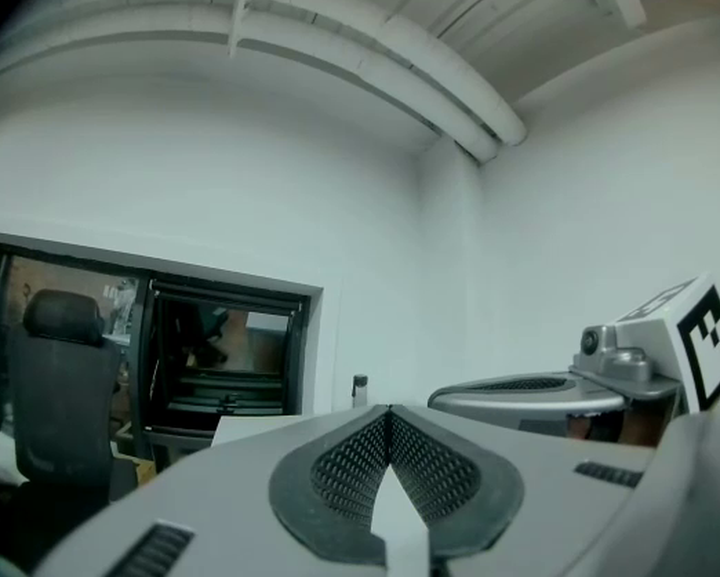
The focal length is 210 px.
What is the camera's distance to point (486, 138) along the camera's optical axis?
1.074 meters

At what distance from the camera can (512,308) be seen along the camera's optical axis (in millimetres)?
905

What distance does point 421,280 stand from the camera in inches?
51.17

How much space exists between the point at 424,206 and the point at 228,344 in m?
1.729

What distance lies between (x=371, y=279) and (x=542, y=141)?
1.357m

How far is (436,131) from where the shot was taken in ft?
4.431

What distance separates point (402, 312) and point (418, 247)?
479 millimetres

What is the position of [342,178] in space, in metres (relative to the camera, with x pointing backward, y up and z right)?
(-1.222, 0.673, -0.116)

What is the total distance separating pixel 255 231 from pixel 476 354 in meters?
1.215

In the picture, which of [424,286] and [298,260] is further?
[424,286]

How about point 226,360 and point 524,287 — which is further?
point 226,360

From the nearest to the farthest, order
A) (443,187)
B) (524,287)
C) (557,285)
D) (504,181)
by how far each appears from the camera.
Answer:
1. (557,285)
2. (524,287)
3. (504,181)
4. (443,187)

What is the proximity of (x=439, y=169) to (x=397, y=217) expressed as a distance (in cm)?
49.8

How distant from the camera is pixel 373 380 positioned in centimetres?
104.6

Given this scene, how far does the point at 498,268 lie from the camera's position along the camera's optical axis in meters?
1.021

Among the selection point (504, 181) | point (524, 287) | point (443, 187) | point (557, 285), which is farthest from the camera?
point (443, 187)

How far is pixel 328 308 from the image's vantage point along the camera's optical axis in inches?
40.20

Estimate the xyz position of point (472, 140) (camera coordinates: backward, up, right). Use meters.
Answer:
(-1.089, 0.984, 0.691)

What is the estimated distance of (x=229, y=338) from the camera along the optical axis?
139.3 cm

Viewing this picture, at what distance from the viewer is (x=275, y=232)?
0.978 meters

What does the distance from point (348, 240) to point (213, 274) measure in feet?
2.315

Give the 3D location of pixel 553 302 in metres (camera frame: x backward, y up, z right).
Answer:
(-0.722, -0.049, 0.890)

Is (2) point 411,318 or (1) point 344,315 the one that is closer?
(1) point 344,315
